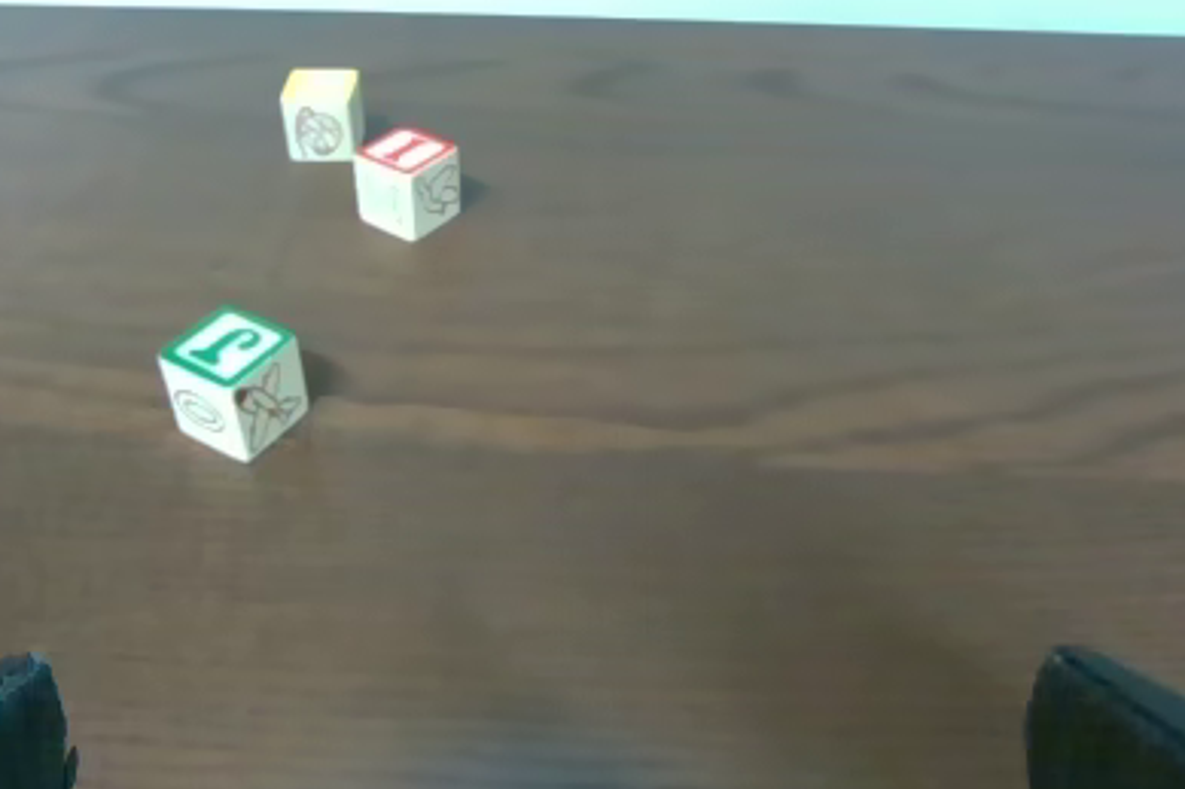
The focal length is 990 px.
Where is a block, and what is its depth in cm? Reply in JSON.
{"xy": [229, 360], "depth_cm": 28.5}
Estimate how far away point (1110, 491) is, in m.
0.29
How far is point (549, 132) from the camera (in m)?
0.46
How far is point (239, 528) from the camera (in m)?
0.28
